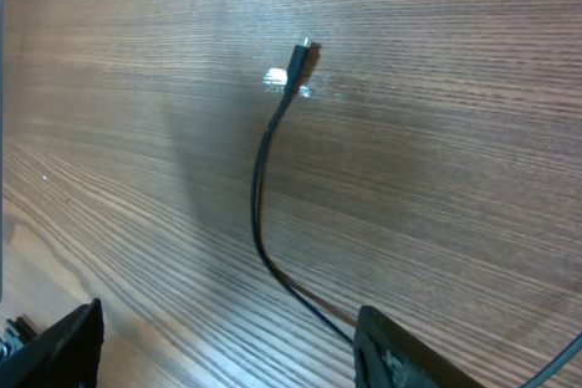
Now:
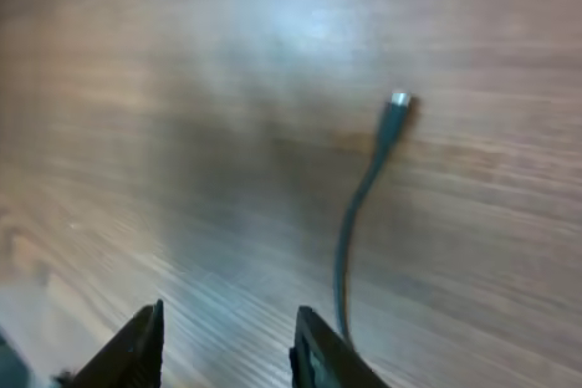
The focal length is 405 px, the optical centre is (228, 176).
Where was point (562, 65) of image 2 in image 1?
[409, 13]
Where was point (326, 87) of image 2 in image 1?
[255, 40]
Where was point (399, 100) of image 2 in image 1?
[304, 44]
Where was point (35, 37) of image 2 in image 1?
[26, 13]
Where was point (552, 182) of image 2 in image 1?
[400, 97]
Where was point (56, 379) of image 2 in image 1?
[12, 323]
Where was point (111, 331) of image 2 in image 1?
[67, 269]
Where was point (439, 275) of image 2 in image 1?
[325, 177]
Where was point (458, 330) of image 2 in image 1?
[336, 219]
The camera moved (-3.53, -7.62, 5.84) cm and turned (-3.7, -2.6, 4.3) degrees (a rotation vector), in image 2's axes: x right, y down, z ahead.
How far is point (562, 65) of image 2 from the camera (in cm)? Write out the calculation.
Match in image 1: (409, 13)
Lens distortion: small
With the camera's turn undone = (409, 13) rotated by (3.7, 2.6, -4.3) degrees = (423, -37)
Disparity in x = 423 − 562 = -139 px
Pixels from centre = 423 − 228 = 195 px
Depth = (focal length × move right − pixels from centre × move ahead) / disparity = (405 × (-3.53) − 195 × 5.84) / (-139) = (-1429.65 − 1138.8) / (-139) = -2568.45 / (-139) = 18.5 cm
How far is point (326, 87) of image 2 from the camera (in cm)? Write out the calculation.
Match in image 1: (255, 40)
Lens distortion: small
With the camera's turn undone = (255, 40) rotated by (3.7, 2.6, -4.3) degrees = (263, 7)
Disparity in y = 7 − 87 = -80 px
Pixels from centre = 7 − 176 = -169 px
Depth = (focal length × move down − pixels from centre × move ahead) / disparity = (405 × (-7.62) − (-169) × 5.84) / (-80) = (-3086.1 − (-986.96)) / (-80) = -2099.14 / (-80) = 26.2 cm
